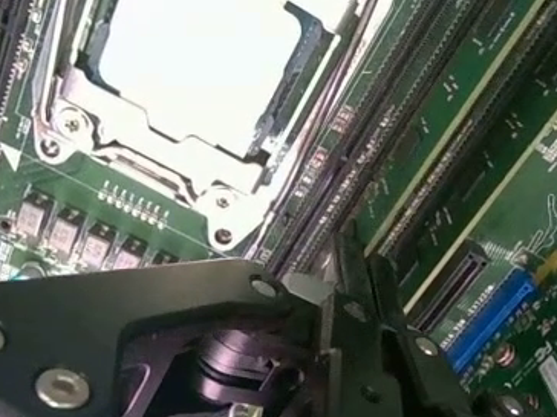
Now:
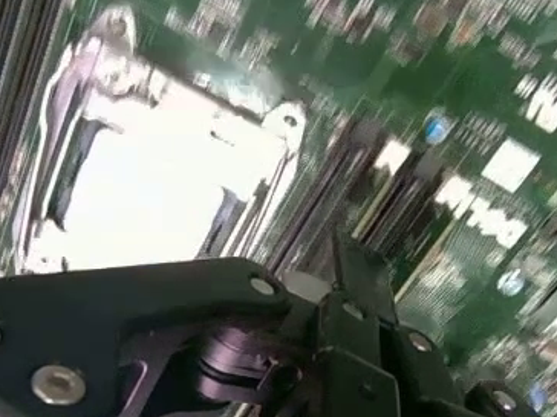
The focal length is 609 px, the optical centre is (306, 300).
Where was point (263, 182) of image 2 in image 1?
[353, 11]
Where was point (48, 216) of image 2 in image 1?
[77, 66]
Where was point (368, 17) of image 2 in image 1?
out of view
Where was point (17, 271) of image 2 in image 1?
[37, 142]
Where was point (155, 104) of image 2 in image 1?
out of view
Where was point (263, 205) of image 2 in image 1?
[351, 45]
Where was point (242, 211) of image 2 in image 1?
[324, 53]
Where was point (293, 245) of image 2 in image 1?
[383, 103]
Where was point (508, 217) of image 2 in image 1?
out of view
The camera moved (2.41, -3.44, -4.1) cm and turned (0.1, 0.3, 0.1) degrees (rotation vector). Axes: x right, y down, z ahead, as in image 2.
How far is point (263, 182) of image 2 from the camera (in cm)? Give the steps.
Match in image 1: (353, 11)
Lens distortion: small
Corrected for the turn = (353, 11) rotated by (-0.1, -0.3, -0.1) degrees = (349, 12)
Shift in y = 12 − 182 = -170 px
Pixels from centre = 12 − 300 = -288 px
Depth = (focal length × move down − pixels from centre × move ahead) ÷ shift = (609 × (-3.44) − (-288) × (-4.1)) ÷ (-170) = (-2094.96 − 1180.8) ÷ (-170) = -3275.76 ÷ (-170) = 19.3 cm
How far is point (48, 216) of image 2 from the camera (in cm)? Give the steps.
Match in image 1: (77, 66)
Lens distortion: small
Corrected for the turn = (77, 66) rotated by (-0.1, -0.3, -0.1) degrees = (73, 67)
Shift in y = 67 − 216 = -149 px
Pixels from centre = 67 − 300 = -233 px
Depth = (focal length × move down − pixels from centre × move ahead) ÷ shift = (609 × (-3.44) − (-233) × (-4.1)) ÷ (-149) = (-2094.96 − 955.3) ÷ (-149) = -3050.26 ÷ (-149) = 20.5 cm
